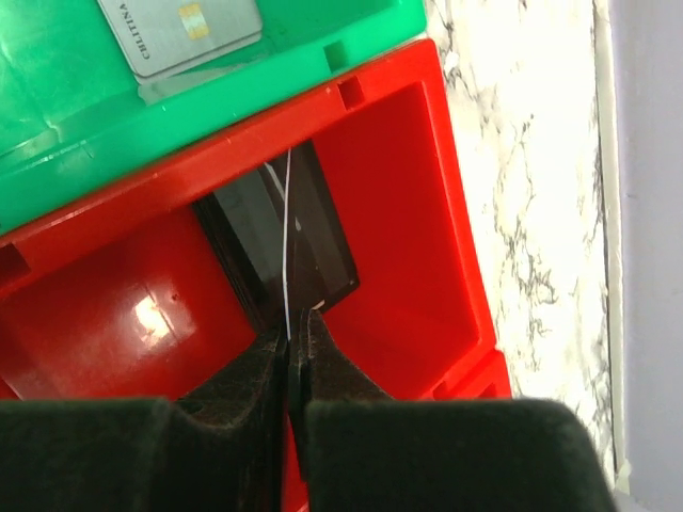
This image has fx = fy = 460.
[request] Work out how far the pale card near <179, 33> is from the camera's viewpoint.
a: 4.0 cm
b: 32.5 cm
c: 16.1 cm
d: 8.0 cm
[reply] c: 16.1 cm
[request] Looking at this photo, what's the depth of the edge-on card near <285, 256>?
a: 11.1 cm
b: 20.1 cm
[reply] b: 20.1 cm
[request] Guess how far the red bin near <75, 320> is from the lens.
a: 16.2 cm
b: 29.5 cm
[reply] a: 16.2 cm
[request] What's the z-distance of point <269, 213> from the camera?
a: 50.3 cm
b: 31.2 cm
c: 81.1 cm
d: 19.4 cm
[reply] d: 19.4 cm
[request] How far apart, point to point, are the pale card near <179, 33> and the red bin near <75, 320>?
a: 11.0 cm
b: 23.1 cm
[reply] a: 11.0 cm
